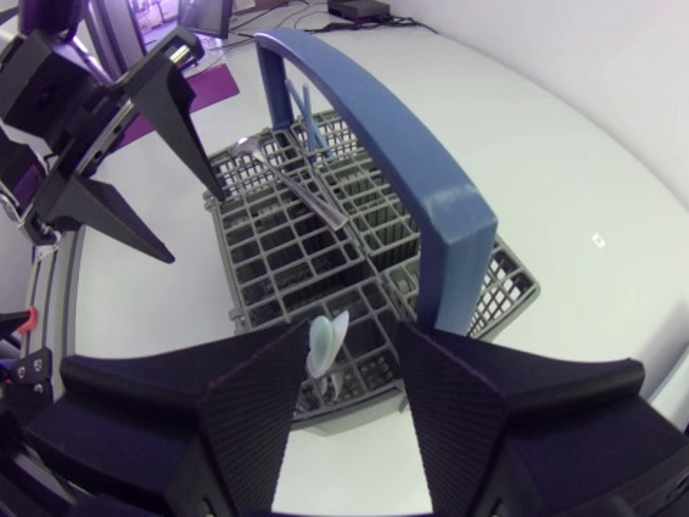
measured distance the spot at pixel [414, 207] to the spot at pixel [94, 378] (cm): 7.4
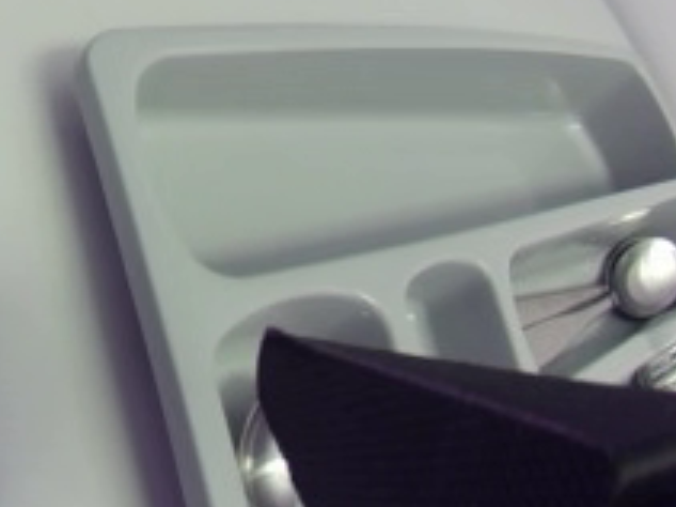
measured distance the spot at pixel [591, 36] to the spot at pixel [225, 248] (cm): 43.0
